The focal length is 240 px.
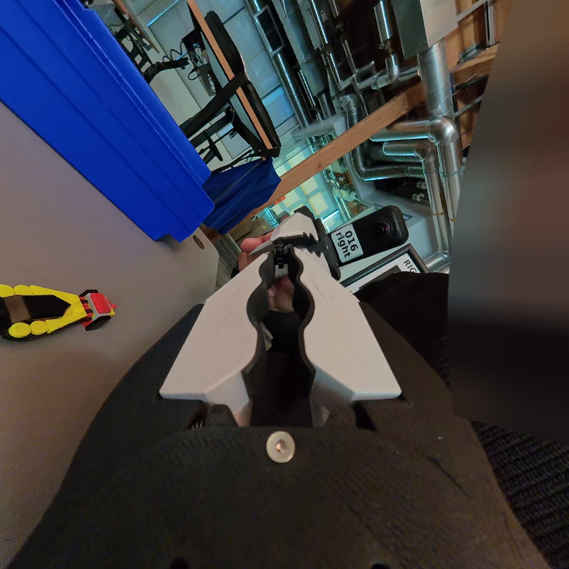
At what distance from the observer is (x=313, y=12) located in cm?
328.5

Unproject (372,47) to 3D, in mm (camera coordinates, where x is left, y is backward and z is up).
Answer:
(-1207, -3257, 3236)

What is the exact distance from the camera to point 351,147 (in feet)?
8.654

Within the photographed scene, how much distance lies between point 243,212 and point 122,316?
6.682 feet

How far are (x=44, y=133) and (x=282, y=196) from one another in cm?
263.5

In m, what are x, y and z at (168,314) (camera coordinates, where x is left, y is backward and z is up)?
(0.132, -0.271, -0.034)

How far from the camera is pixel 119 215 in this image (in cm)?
29.6

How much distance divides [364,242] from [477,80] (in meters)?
2.964

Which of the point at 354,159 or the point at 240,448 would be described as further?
the point at 354,159

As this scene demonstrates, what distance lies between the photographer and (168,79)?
4.851 meters

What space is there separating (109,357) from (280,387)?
0.180 metres

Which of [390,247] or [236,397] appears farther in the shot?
[390,247]

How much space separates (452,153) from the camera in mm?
2148

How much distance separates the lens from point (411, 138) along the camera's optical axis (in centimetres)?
244.2

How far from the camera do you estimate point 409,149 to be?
2.549m

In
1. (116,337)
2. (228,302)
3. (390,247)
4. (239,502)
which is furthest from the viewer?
(390,247)

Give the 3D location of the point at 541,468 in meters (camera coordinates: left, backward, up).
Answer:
(-0.150, -0.139, -0.107)

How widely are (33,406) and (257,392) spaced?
185mm

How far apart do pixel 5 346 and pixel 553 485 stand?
31.1 cm

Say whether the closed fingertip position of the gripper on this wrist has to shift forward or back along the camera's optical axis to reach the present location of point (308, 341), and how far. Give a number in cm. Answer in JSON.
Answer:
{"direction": "back", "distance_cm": 7.3}

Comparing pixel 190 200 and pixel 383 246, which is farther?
pixel 190 200

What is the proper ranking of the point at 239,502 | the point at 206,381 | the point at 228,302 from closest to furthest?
the point at 239,502, the point at 206,381, the point at 228,302

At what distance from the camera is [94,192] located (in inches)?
10.91

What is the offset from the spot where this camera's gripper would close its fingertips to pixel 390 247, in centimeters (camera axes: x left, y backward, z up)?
(-11.7, -11.1, 2.6)

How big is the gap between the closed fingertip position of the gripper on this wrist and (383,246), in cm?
16.0

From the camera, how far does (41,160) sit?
0.231 metres

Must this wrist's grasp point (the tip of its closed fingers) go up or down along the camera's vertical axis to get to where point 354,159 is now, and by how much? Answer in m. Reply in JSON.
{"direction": "up", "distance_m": 1.974}
